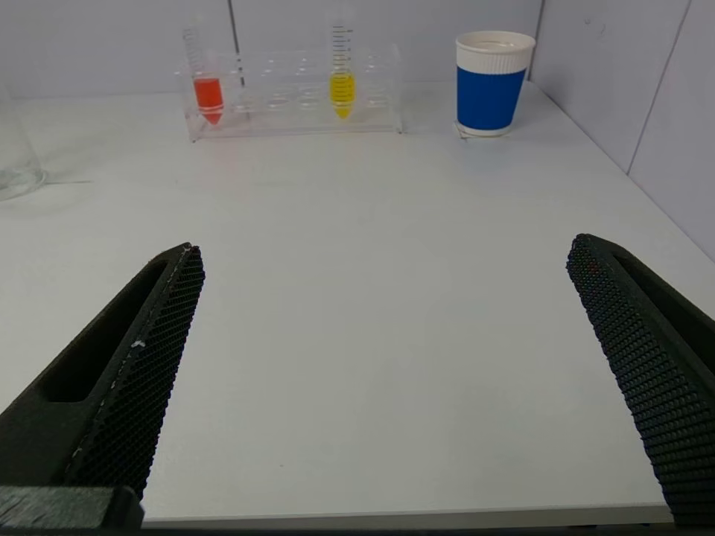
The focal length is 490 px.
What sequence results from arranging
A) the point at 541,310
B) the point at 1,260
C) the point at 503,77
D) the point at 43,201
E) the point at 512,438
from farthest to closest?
the point at 503,77 > the point at 43,201 > the point at 1,260 > the point at 541,310 > the point at 512,438

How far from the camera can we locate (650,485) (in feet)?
0.70

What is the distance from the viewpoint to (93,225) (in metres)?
0.40

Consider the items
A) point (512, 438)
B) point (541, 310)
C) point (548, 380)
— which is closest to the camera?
point (512, 438)

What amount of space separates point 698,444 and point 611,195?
0.39 meters

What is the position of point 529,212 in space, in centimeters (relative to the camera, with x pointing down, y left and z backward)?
(-4.5, -14.1, -39.9)

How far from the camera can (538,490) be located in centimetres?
21.4

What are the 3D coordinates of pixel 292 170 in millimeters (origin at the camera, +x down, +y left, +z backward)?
(-95, 63, -471)

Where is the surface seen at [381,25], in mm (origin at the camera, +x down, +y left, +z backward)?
(-316, -31, -635)

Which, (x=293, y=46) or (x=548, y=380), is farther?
(x=293, y=46)

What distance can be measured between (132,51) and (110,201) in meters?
0.32

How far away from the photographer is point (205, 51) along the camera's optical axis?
641 millimetres

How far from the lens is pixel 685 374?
0.08 metres

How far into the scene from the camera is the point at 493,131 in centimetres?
51.6

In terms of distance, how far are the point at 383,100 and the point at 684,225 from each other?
1.039 ft

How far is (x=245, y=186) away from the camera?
1.463 ft

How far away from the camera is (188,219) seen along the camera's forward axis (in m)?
0.40

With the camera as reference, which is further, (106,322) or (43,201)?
(43,201)

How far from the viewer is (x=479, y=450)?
23.0 centimetres

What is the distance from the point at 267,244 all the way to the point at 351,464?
195 millimetres

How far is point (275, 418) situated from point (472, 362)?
113mm

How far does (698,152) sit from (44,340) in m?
0.47

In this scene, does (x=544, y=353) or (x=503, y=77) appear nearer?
(x=544, y=353)
